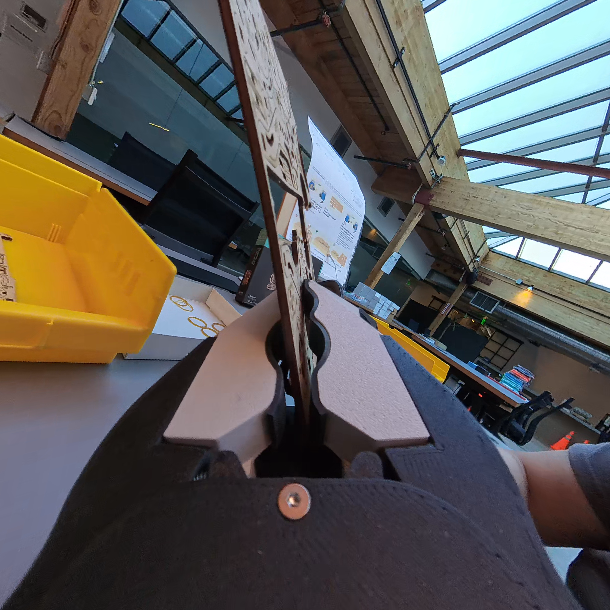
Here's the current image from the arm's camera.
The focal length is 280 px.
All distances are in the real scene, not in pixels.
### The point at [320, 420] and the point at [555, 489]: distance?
roughly 405 mm

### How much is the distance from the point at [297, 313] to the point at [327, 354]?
roughly 21 mm

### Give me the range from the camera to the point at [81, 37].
roughly 1841 mm

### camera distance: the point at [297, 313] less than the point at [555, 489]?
yes

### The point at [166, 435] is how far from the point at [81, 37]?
roughly 2910 mm

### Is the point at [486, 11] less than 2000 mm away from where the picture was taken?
no

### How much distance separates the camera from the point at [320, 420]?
roughly 70 mm

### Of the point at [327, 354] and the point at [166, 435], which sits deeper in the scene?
the point at [327, 354]

